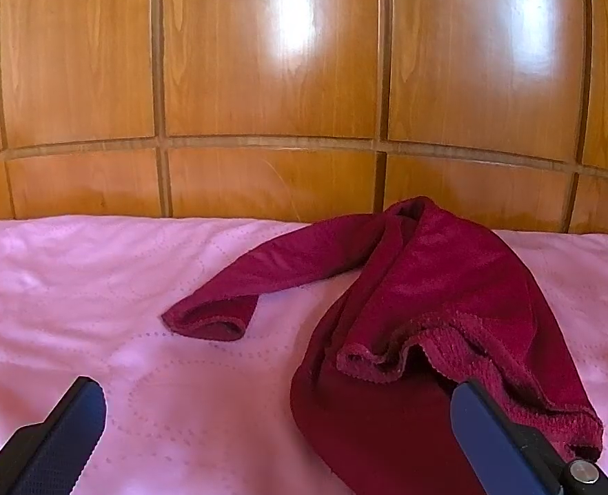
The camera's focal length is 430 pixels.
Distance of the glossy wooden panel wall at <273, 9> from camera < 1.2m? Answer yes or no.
yes
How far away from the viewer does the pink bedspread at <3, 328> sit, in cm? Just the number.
39.8
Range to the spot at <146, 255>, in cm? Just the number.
59.3
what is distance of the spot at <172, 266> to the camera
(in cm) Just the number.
55.9
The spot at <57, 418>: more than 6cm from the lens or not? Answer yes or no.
yes
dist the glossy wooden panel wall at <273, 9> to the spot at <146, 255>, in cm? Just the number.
41.5
